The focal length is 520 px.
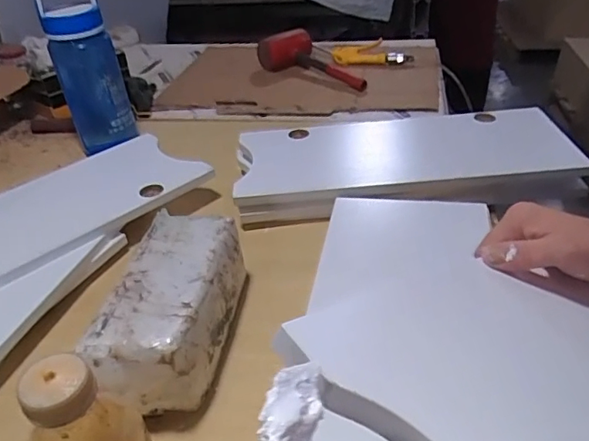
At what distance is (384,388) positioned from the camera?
0.617 meters

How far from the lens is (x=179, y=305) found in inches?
19.47

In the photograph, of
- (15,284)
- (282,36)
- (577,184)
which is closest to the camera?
(15,284)

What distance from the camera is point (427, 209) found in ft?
2.222

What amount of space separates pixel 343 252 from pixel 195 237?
19.1 cm

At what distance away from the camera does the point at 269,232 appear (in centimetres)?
76.0

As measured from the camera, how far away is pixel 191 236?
58.9 cm

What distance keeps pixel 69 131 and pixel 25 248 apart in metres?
0.390

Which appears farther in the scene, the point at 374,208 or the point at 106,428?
the point at 374,208

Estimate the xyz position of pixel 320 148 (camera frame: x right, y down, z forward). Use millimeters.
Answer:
(44, -120, 859)

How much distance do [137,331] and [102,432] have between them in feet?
0.498

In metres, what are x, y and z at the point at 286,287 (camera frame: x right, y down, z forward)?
(-0.011, 0.090, 0.693)

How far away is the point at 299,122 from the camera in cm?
110.3

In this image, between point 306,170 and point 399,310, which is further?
point 306,170

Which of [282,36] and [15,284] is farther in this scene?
[282,36]

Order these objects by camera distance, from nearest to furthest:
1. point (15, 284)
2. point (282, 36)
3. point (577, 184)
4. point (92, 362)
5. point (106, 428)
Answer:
point (106, 428), point (92, 362), point (15, 284), point (577, 184), point (282, 36)

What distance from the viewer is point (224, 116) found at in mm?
1144

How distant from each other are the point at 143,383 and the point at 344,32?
1.945 meters

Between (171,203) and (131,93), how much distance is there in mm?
511

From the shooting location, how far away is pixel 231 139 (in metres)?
1.093

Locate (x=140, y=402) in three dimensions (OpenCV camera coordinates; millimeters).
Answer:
(-144, 171, 490)

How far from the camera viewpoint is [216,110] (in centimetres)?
115.4

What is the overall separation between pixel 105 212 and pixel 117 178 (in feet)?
0.192
